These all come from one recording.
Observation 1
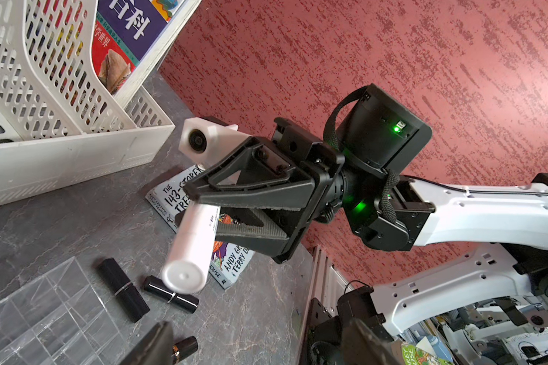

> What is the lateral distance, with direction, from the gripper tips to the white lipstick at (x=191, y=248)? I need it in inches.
left by 1.1
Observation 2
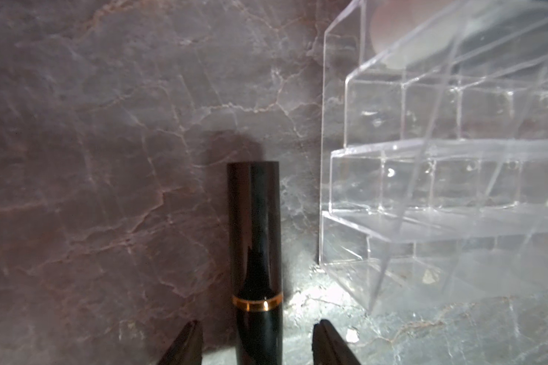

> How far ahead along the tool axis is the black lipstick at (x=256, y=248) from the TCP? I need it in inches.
0.3
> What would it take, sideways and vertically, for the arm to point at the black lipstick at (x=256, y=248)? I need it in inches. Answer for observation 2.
left by 0.0 / up by 1.2
